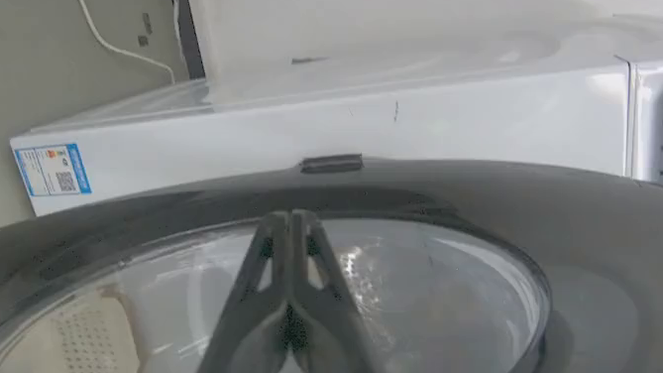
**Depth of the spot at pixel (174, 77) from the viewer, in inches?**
Somewhere near 38.8 inches.

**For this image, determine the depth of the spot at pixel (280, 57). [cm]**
106.0 centimeters.

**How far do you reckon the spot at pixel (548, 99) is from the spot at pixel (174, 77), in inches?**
Close to 29.4 inches.

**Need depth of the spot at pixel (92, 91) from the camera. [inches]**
The spot at pixel (92, 91) sits about 30.3 inches away.

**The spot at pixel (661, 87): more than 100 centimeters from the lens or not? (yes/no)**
no

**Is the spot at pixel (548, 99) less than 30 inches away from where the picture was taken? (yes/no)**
yes

